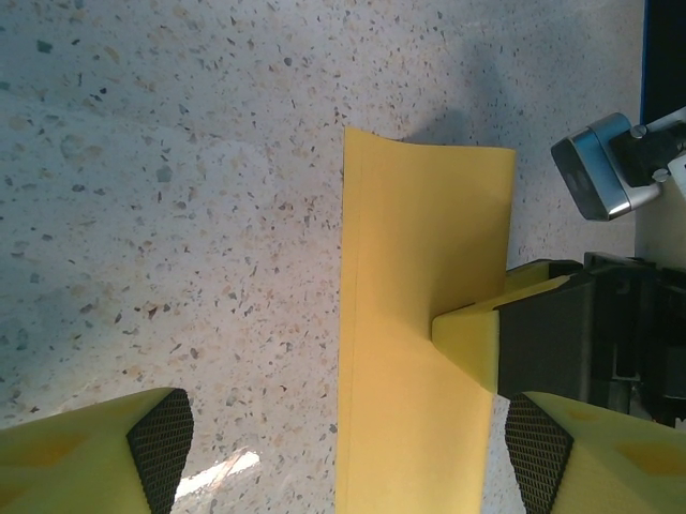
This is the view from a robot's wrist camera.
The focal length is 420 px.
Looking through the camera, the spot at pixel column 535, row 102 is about 30.7 cm away.
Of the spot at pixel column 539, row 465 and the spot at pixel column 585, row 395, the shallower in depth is the spot at pixel column 539, row 465.
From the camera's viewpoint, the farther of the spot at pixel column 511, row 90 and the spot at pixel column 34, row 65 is the spot at pixel column 511, row 90.
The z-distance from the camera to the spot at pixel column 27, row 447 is 6.7 cm.
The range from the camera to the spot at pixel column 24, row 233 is 9.7 cm.
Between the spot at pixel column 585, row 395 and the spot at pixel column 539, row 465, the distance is 10.0 cm.
